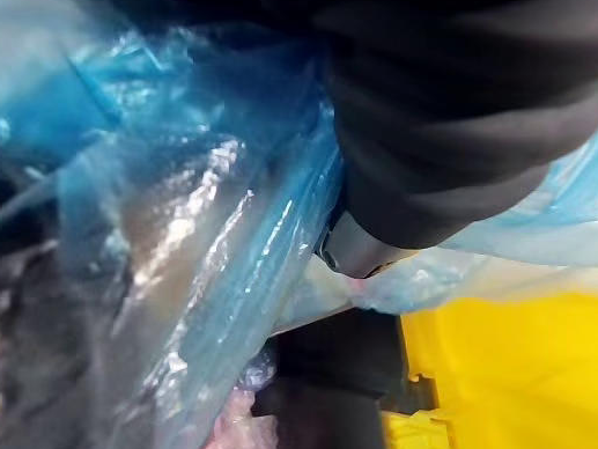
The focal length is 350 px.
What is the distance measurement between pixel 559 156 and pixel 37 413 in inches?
5.88

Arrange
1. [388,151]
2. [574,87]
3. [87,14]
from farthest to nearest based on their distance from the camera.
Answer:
[87,14] → [388,151] → [574,87]

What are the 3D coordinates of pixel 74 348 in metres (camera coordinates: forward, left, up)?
(0.112, 0.070, -0.039)

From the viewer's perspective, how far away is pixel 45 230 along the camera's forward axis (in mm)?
116

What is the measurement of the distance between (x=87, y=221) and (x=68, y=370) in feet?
0.151

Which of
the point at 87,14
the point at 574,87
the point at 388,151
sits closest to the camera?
the point at 574,87

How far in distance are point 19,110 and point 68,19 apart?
34 millimetres

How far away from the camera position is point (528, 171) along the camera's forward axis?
66mm

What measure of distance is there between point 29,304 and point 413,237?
0.390ft

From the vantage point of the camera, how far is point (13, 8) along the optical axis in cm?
12.2

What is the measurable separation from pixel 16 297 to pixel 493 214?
0.456 feet

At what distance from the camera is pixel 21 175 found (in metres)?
0.116

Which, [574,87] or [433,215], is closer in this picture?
[574,87]

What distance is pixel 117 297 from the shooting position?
113mm

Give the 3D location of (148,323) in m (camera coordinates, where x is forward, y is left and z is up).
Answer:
(0.111, 0.046, -0.030)

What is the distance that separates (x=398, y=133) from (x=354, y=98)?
0.035 feet

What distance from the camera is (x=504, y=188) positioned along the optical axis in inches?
2.68

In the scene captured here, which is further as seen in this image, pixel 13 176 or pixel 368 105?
pixel 13 176

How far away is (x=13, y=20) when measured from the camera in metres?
0.121

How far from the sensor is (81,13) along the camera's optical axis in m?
0.112

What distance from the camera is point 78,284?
11.5 centimetres

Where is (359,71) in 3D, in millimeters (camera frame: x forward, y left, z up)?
(60, -11, 27)

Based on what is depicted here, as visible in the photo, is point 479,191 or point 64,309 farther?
point 64,309
